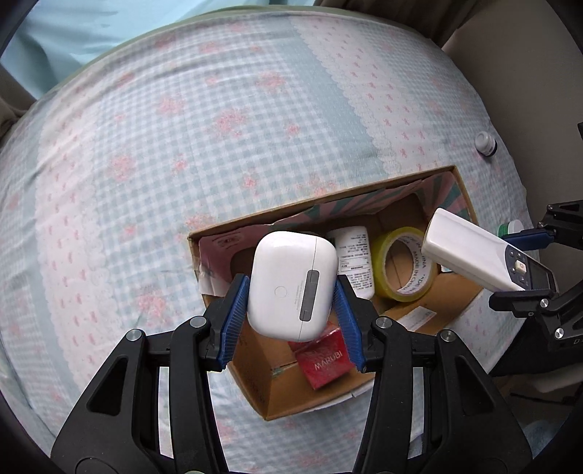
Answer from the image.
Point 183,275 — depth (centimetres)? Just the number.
24.0

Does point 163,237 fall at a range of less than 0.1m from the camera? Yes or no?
No.

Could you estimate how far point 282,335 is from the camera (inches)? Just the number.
4.3

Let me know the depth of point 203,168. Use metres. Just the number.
0.270

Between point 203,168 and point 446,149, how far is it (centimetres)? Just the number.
45.7

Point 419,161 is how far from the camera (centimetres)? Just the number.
33.5

